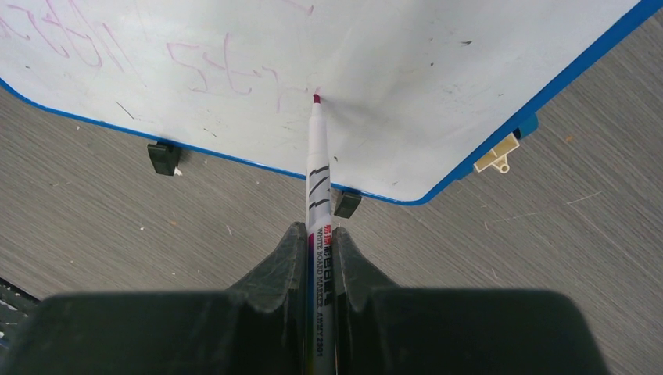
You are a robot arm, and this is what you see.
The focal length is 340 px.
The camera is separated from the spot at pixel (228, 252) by 11.8 in.
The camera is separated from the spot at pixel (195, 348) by 1.2 in.
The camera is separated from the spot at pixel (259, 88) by 6.5 in.
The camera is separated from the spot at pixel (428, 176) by 8.0 in.
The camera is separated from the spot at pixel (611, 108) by 10.0 in.
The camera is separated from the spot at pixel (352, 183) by 9.4 in.
